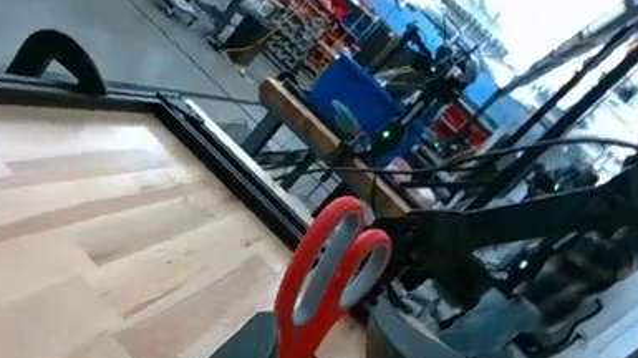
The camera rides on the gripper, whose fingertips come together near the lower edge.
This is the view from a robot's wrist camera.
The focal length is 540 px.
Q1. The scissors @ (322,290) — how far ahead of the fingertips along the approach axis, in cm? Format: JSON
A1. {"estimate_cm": 14.5}

